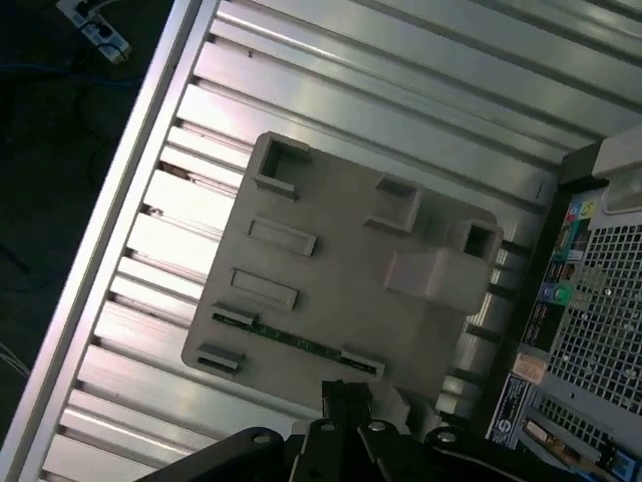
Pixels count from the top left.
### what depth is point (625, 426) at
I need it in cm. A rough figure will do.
21 cm

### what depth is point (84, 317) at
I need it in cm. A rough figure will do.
33 cm

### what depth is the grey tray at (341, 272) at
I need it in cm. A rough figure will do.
33 cm

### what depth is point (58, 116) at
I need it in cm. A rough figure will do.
116 cm

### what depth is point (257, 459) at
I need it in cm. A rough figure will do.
11 cm

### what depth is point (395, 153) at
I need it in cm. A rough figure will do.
34 cm

